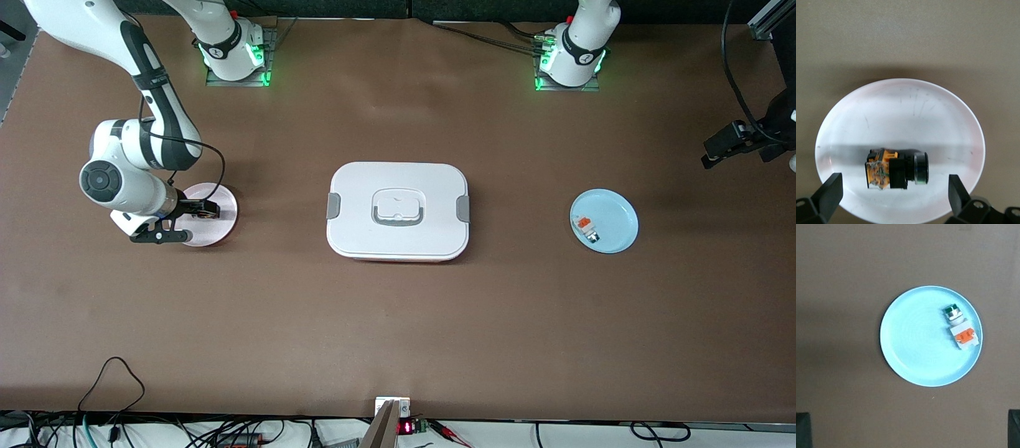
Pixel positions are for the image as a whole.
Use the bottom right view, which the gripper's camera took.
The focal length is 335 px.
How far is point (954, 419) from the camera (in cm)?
62.6
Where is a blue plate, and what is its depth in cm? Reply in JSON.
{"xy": [931, 334], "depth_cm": 61.4}
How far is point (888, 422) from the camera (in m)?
0.63
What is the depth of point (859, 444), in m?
0.64
